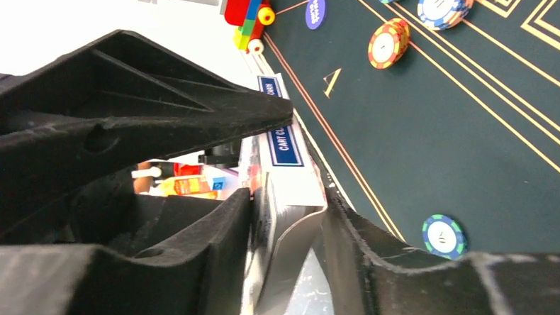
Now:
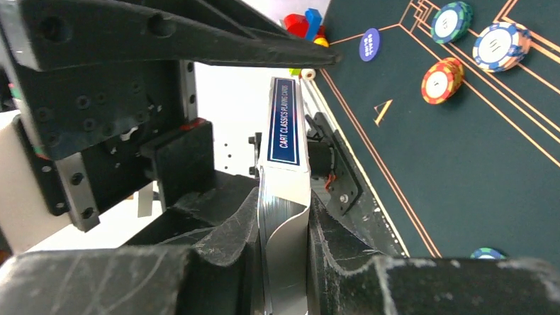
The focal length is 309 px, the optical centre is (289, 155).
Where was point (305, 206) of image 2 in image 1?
moved
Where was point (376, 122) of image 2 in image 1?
[326, 93]
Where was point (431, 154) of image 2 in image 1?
[381, 122]
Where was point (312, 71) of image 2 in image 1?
[259, 44]
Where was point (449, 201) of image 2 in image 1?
[401, 170]
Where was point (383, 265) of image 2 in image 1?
on the gripper
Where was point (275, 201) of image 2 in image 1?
moved
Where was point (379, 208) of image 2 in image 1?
[334, 184]
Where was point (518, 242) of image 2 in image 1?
[468, 206]
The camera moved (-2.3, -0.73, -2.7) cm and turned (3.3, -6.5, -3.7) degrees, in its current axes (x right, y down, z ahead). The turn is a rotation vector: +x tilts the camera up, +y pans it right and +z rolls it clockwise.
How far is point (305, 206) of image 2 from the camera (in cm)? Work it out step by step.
Match in image 1: it moved, so can't triangulate
Depth ≈ 9.9 cm
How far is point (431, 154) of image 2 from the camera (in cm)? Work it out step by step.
Match in image 1: (381, 122)
Lens distortion: small
Without the rotation = (381, 122) rotated by (-3.3, 6.5, 3.7) degrees = (422, 146)
Shift in x = 422 - 431 = -9 px, too small to triangulate
Depth ≈ 35.1 cm
